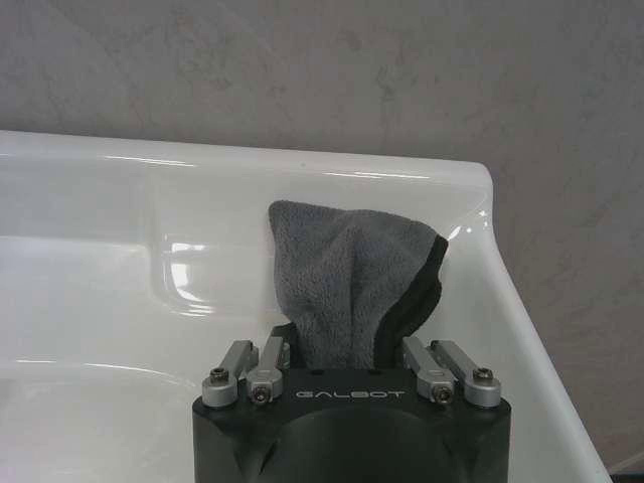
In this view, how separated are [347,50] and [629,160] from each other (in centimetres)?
22.0

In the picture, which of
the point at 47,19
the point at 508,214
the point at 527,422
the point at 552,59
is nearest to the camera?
the point at 527,422

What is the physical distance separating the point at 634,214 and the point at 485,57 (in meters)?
0.20

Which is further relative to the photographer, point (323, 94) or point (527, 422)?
point (323, 94)

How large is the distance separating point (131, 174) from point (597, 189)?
329 millimetres

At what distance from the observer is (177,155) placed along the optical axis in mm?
229

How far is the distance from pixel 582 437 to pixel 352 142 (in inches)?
7.69

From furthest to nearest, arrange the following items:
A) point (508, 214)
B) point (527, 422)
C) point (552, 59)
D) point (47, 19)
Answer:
point (508, 214) → point (552, 59) → point (47, 19) → point (527, 422)

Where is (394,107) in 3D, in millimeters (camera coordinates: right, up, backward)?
(48, 85, -240)

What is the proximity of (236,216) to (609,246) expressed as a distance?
0.32 metres

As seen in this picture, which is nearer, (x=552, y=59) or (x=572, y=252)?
(x=552, y=59)

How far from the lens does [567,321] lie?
0.42 m

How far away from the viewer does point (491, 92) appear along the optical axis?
9.29 inches

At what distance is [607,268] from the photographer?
0.36 metres

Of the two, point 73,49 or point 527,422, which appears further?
point 73,49

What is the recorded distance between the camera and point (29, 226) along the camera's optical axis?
0.24 meters

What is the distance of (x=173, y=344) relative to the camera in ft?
0.73

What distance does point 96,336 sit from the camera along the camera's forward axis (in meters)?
0.22

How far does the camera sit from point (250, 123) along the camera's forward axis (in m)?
0.24

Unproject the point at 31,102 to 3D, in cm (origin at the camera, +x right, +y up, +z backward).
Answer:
(-16.4, 8.3, -22.3)

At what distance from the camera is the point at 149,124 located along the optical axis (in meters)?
0.24

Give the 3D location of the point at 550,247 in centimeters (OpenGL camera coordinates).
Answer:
(20.3, -0.2, -33.7)
